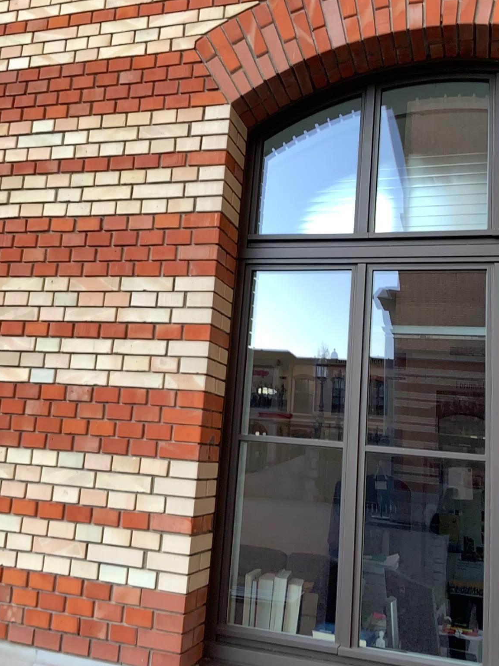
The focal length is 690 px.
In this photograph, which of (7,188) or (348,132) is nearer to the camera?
(7,188)

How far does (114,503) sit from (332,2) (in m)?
2.34

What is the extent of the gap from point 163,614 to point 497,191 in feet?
7.14

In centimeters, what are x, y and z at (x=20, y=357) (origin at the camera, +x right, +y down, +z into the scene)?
(-104, 11, 313)

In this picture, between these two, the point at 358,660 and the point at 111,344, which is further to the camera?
the point at 111,344

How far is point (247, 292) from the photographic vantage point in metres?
3.22

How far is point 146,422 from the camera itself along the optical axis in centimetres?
289

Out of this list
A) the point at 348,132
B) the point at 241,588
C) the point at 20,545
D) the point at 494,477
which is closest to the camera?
the point at 494,477

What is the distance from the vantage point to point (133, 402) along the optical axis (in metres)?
2.92

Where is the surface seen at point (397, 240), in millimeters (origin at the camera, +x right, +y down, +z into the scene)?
(636, -399, 2969)

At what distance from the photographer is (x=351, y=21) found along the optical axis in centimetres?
293

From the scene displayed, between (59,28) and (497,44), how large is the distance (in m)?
2.10

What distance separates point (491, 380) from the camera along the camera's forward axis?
2744mm

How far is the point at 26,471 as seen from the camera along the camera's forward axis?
300cm

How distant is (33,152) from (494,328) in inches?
89.4

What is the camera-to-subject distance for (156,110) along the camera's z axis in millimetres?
3143

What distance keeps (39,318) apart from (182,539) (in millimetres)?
1173

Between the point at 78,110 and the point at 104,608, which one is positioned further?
the point at 78,110

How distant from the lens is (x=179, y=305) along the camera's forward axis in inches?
115

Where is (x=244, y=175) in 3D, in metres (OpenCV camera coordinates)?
(-0.02, -0.73, 3.16)

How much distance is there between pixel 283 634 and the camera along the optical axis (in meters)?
3.11

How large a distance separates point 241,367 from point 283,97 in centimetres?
128

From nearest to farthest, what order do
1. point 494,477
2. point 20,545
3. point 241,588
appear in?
1. point 494,477
2. point 20,545
3. point 241,588
